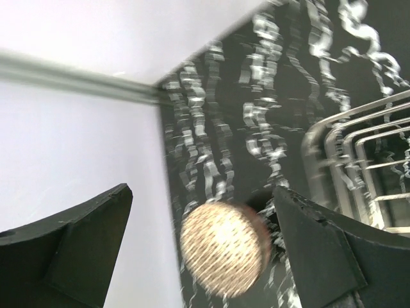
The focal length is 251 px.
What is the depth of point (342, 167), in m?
0.281
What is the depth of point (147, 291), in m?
0.448
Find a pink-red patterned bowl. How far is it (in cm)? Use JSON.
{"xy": [224, 248], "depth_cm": 30.8}
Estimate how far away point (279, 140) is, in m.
0.335
